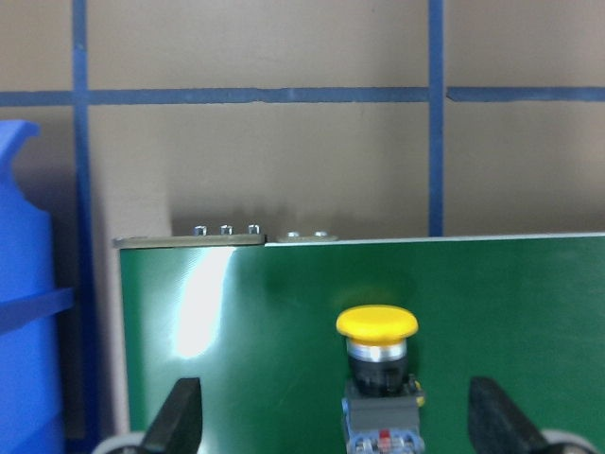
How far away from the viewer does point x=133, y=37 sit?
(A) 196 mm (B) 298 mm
B
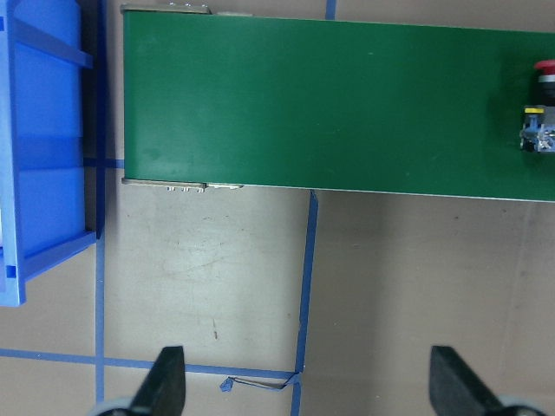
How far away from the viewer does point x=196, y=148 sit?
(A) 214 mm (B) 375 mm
B
